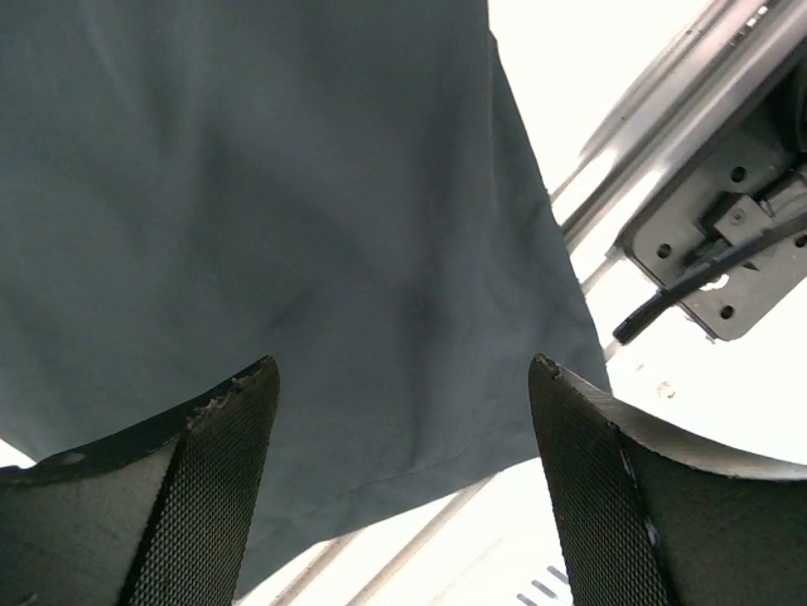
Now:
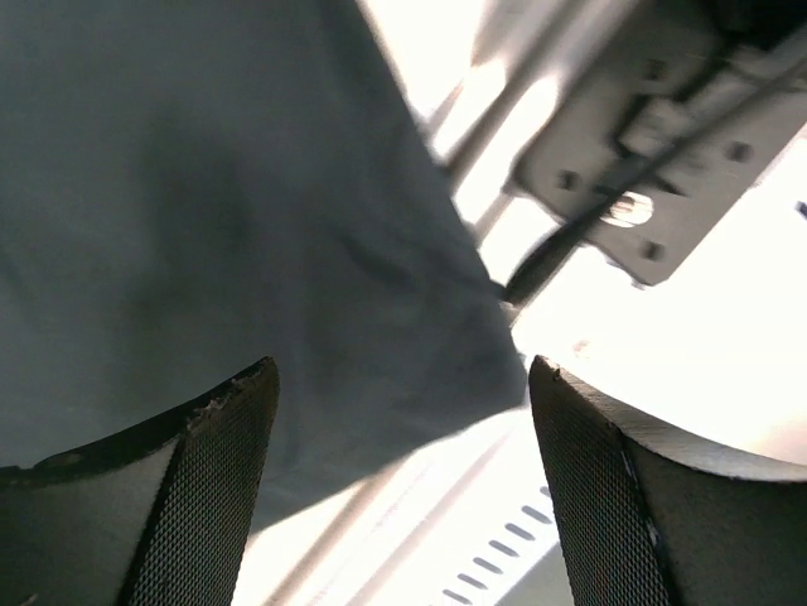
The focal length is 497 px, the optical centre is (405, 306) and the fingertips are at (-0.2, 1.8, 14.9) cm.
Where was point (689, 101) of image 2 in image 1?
[766, 200]
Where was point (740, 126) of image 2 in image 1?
out of view
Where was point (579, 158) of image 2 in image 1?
[674, 234]
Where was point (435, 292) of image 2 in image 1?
[550, 332]
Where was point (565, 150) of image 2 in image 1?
[663, 227]
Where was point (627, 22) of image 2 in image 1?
[715, 136]
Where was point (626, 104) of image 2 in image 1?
[715, 197]
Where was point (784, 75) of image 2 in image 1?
out of view
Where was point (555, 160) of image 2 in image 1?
[653, 234]
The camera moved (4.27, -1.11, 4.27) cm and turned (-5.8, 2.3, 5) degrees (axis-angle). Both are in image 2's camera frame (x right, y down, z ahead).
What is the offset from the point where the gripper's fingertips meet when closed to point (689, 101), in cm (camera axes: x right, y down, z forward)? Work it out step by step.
Match in image 1: (766, 200)
Lens distortion: too large to triangulate
Depth by eye ~ 15.0 cm
Right of the camera ~ 8.7 cm
Down from the camera ~ -6.3 cm
Offset = (right, down, depth) - fingertips = (8.7, -6.3, 15.0) - (-0.2, 1.8, 14.9) = (8.9, -8.1, 0.1) cm
Would the fingertips close on that exact spot? no
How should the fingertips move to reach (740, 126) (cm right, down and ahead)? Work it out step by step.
Match in image 1: out of view, so can't triangulate
Depth by eye ~ 15.6 cm
Right of the camera ~ 10.7 cm
Down from the camera ~ -5.7 cm
Offset = (right, down, depth) - fingertips = (10.7, -5.7, 15.6) - (-0.2, 1.8, 14.9) = (10.9, -7.5, 0.7) cm
Would the fingertips close on that exact spot? no
